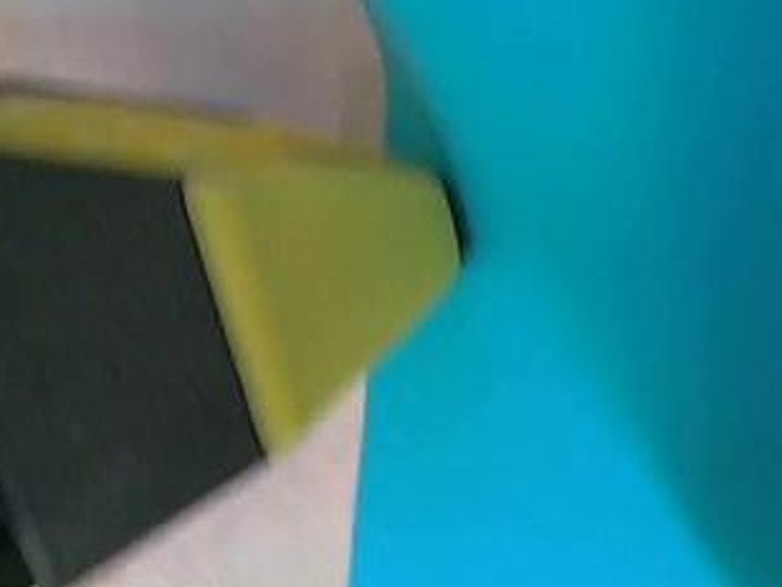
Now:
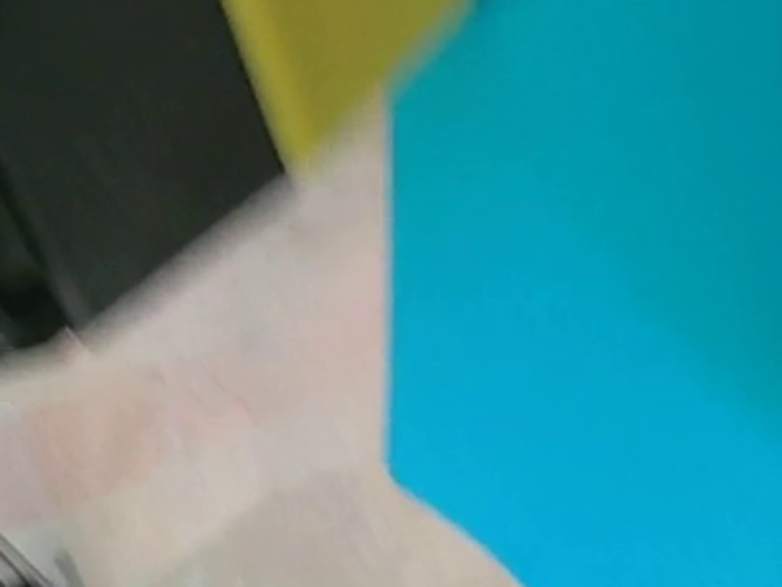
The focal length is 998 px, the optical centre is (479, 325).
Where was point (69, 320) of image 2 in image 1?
[37, 579]
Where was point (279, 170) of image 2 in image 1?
[260, 454]
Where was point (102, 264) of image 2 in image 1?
[72, 526]
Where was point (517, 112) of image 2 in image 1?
[489, 372]
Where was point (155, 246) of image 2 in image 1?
[126, 511]
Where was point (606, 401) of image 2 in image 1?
out of view
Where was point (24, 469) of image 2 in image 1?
out of view
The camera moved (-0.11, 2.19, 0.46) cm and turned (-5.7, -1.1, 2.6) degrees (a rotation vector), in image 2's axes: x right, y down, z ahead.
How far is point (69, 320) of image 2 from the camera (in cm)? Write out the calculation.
Match in image 1: (37, 579)
Lens distortion: small
Corrected for the turn = (37, 579) rotated by (5.7, 1.1, -2.6) degrees = (78, 493)
Shift in y = 493 - 320 = 173 px
Pixels from centre = 493 - 325 = 168 px
Depth = (focal length * move down - pixels from centre * move ahead) / shift = (998 * 2.19 - 168 * 0.46) / 173 = (2185.62 - 77.28) / 173 = 2108.34 / 173 = 12.2 cm
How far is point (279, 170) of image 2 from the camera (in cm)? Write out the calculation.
Match in image 1: (260, 454)
Lens distortion: small
Corrected for the turn = (260, 454) rotated by (5.7, 1.1, -2.6) degrees = (285, 363)
Shift in y = 363 - 170 = 193 px
Pixels from centre = 363 - 325 = 38 px
Depth = (focal length * move down - pixels from centre * move ahead) / shift = (998 * 2.19 - 38 * 0.46) / 193 = (2185.62 - 17.48) / 193 = 2168.14 / 193 = 11.2 cm
